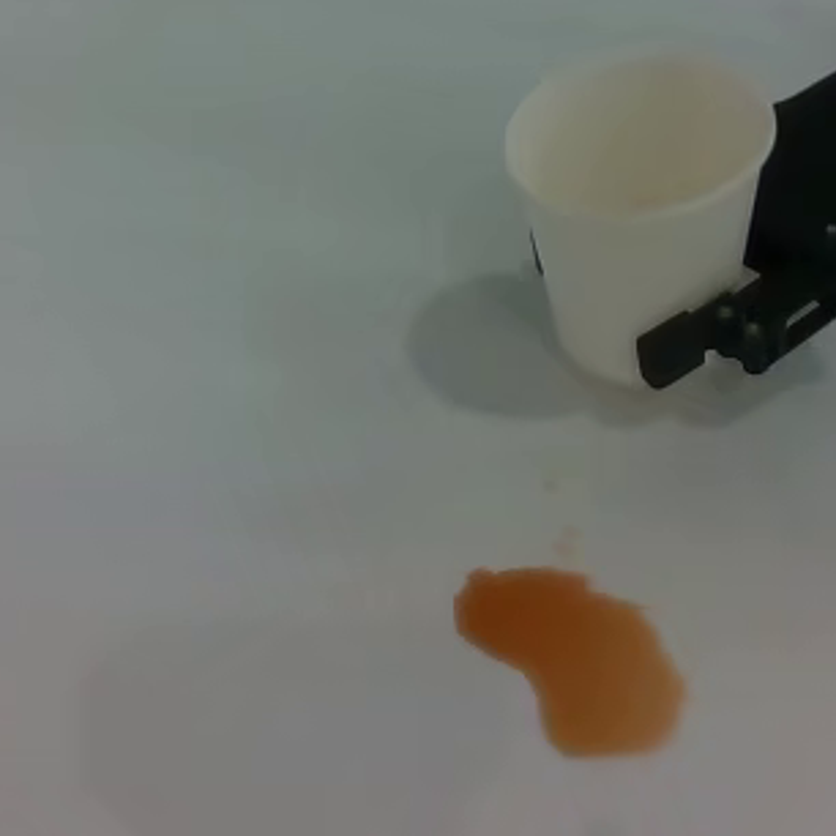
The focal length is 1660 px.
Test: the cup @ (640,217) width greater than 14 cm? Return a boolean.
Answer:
false
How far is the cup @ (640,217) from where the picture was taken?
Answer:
about 46.4 cm
